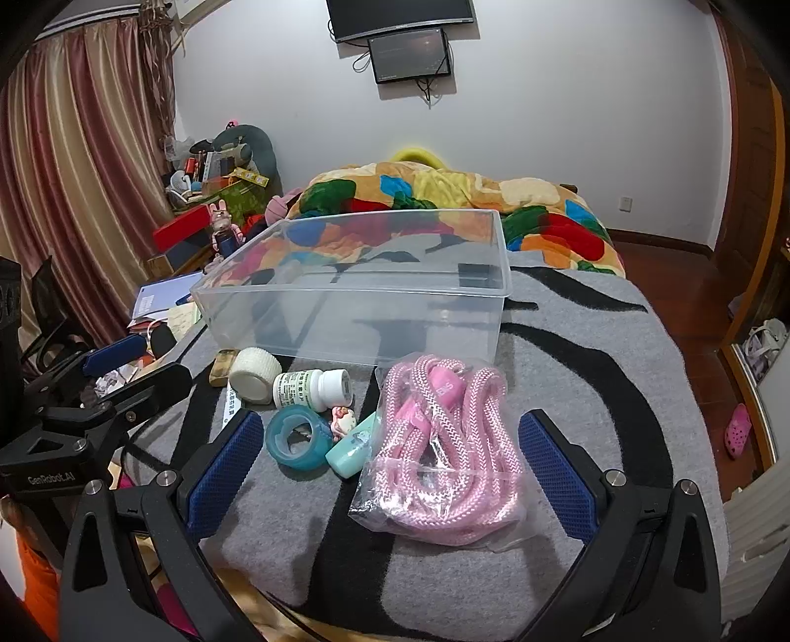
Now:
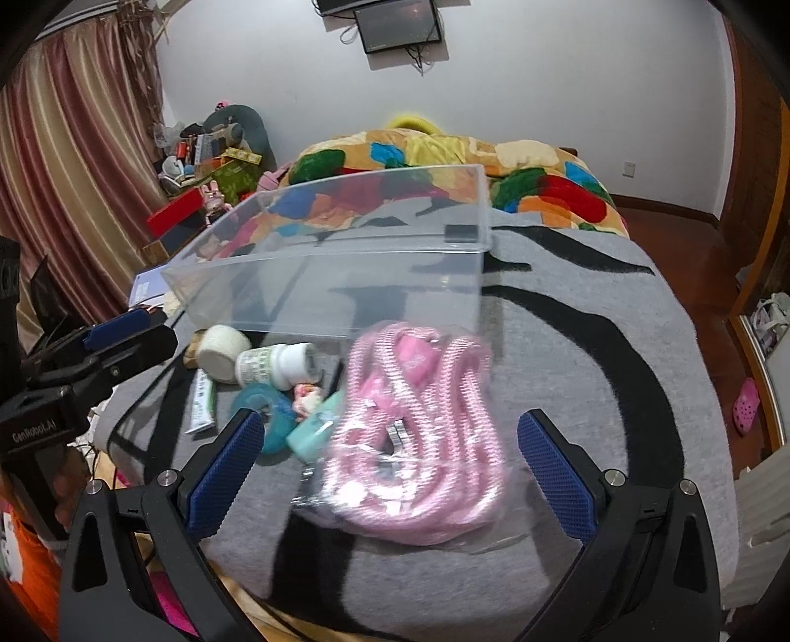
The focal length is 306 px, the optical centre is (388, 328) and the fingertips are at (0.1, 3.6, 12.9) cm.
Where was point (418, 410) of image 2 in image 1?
[452, 429]
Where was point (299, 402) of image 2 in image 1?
[336, 423]
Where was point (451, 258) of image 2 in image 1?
[470, 299]
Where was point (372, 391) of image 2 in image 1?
[409, 413]
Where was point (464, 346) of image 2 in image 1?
[486, 376]
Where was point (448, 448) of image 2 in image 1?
[478, 461]
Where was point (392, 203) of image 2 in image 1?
[401, 237]
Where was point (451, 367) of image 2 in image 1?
[476, 394]
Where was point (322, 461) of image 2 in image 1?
[372, 473]
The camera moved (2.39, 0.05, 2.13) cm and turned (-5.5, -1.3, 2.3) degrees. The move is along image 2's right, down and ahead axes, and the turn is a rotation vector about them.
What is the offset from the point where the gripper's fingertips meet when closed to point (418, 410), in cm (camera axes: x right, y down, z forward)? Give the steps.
Same point in image 1: (452, 429)
Lens distortion: too large to triangulate
Depth by eye ≈ 12.7 cm
Right of the camera = (x - centre x) * depth / focal length = (418 - 388) * 12.7 / 306 = 1.2 cm
Down from the camera = (y - centre y) * depth / focal length = (410 - 328) * 12.7 / 306 = 3.4 cm
Offset = (right, down, depth) - fingertips = (1.2, 3.4, 12.7) - (0.1, 3.6, 12.9) = (1.1, -0.2, -0.2) cm
Between the fingers? yes
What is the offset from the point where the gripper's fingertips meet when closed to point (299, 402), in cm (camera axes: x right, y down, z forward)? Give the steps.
Same point in image 1: (336, 423)
Lens distortion: small
Corrected for the turn = (336, 423) rotated by (5.5, 1.3, -2.3) degrees = (347, 393)
Shift in x = 347 - 299 = 48 px
Pixels from centre = 347 - 388 = -41 px
Depth = (focal length * move right - pixels from centre * move ahead) / shift = (306 * 2.39 - (-41) * 2.13) / 48 = (731.34 - (-87.33)) / 48 = 818.67 / 48 = 17.1 cm
Right of the camera ≈ -5.2 cm
Down from the camera ≈ 4.4 cm
Offset = (right, down, depth) - fingertips = (-5.2, 4.4, 17.1) - (0.1, 3.6, 12.9) = (-5.3, 0.8, 4.2) cm
Between the fingers? no
